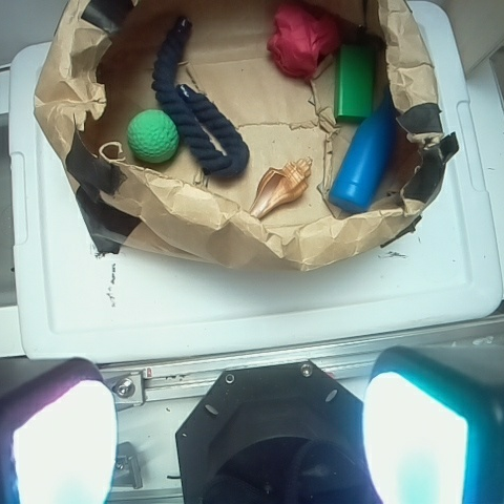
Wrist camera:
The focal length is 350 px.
The distance from the camera to the white bench seen at (225,300) is 29 cm.
The green block seen at (356,83) and the shell seen at (282,187) sit about 11 cm from each other.
The true width of the shell seen at (282,187) is 3 cm.
distance from the green ball seen at (152,137) to the red crumpled cloth seen at (305,40) is roughly 15 cm
